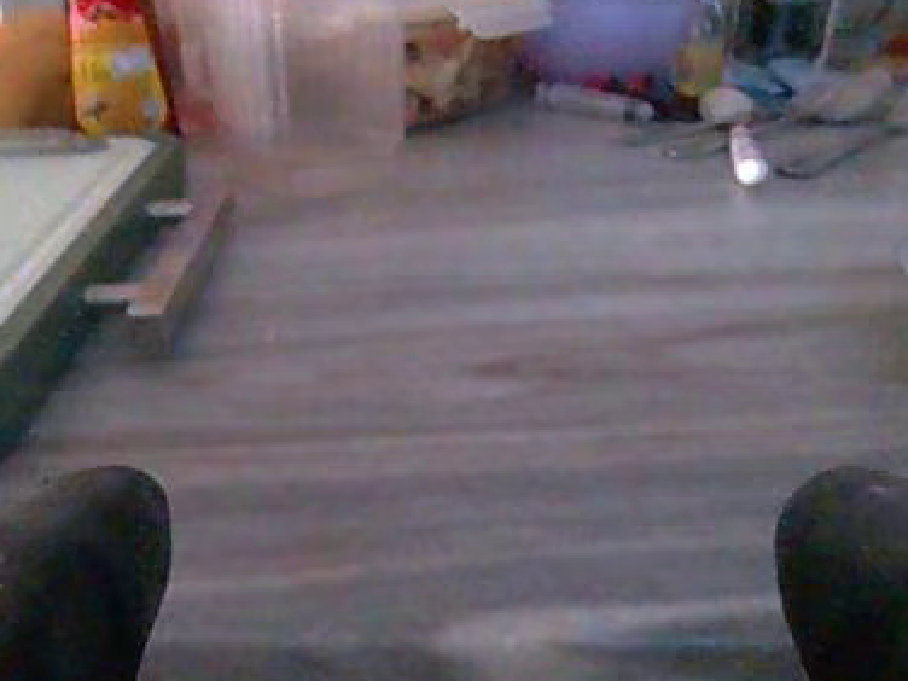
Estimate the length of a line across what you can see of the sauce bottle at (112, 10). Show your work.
Actual span ≈ 4.0 cm
Endpoints: (68, 15), (152, 7)
Span in the image = √((152 - 68)² + (15 - 7)²) = 84 px
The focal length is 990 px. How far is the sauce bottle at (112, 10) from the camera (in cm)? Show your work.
Depth = focal length × actual span / span in the image = 990 × 4.0 / 84 = 47.1 cm
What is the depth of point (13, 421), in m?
0.260
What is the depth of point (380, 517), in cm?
23.5
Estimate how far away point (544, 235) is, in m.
0.400
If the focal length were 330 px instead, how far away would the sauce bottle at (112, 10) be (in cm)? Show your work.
Depth = focal length × actual span / span in the image = 330 × 4.0 / 84 = 15.7 cm
